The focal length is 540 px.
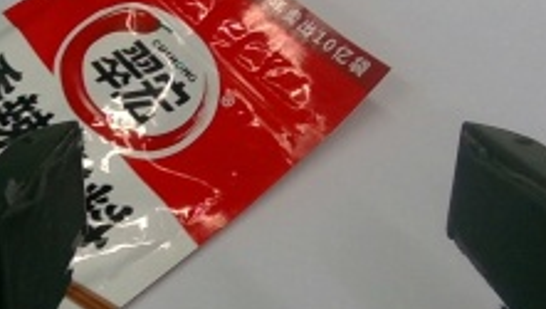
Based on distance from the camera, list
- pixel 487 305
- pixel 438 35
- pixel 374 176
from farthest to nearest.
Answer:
pixel 438 35
pixel 374 176
pixel 487 305

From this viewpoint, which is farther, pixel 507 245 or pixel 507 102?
pixel 507 102

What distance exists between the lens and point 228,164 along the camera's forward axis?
211mm

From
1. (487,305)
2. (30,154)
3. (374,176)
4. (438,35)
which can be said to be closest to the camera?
(30,154)

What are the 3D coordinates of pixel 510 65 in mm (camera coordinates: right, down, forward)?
(101, -39, 239)

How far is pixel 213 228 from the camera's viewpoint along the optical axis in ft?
0.664

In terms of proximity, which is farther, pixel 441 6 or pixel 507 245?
pixel 441 6

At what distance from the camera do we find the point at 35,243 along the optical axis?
7.4cm

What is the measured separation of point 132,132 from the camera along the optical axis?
8.60 inches

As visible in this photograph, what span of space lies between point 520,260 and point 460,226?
0.048 feet

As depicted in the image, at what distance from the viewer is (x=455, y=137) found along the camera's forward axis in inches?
8.82

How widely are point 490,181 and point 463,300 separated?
0.120 m

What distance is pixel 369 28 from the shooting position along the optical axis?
0.818ft

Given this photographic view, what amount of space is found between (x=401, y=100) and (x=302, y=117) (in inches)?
1.80

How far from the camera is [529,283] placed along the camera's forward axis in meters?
0.082

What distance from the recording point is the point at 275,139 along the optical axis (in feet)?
0.703

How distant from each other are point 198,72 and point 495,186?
161 mm

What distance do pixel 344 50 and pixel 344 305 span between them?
3.93 inches

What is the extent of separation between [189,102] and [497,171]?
0.509 ft

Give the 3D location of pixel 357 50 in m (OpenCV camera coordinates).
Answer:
(0.034, -0.043, 0.221)

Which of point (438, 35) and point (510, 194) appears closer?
point (510, 194)

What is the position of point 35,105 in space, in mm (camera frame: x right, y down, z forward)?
(-103, -21, 223)

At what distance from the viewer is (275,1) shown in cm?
23.8
